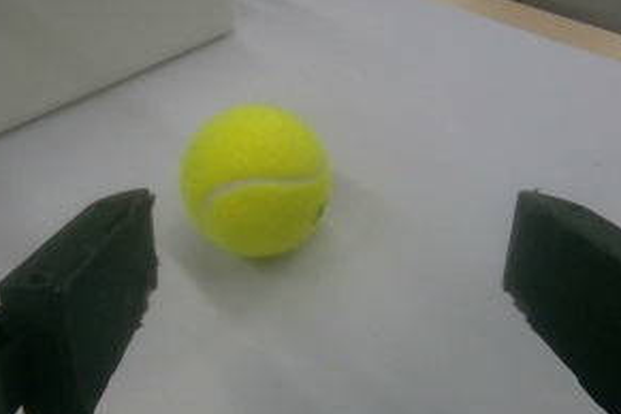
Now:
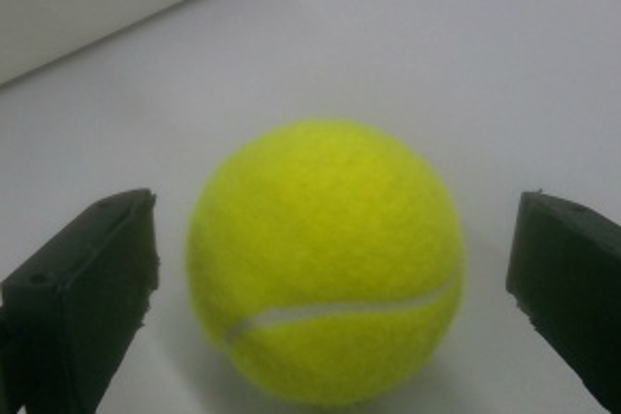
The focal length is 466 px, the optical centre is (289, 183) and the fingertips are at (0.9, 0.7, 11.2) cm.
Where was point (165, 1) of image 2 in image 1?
[162, 55]
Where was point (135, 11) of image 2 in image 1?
[142, 61]
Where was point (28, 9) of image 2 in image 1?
[71, 56]
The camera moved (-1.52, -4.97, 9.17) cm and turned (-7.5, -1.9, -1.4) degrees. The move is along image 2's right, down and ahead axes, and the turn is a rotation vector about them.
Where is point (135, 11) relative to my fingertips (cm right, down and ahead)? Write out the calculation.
Same point in image 1: (142, 61)
Lens distortion: small
Corrected for the turn = (142, 61) rotated by (7.5, 1.9, 1.4) degrees = (157, -9)
Disparity in x = 157 - 135 = 22 px
Pixels from centre = 157 - 289 = -132 px
Depth = (focal length * move right - pixels from centre * move ahead) / disparity = (466 * (-1.52) - (-132) * 9.17) / 22 = (-708.32 - (-1210.44)) / 22 = 502.12 / 22 = 22.8 cm
Right of the camera = (x - centre x) * depth / focal length = (135 - 289) * 22.8 / 466 = -7.5 cm
Down from the camera = (y - centre y) * depth / focal length = (11 - 183) * 22.8 / 466 = -8.4 cm
Offset = (right, down, depth) - fingertips = (-7.5, -8.4, 22.8) - (0.9, 0.7, 11.2) = (-8.4, -9.1, 11.6) cm
Is that point where the fingertips would close? no
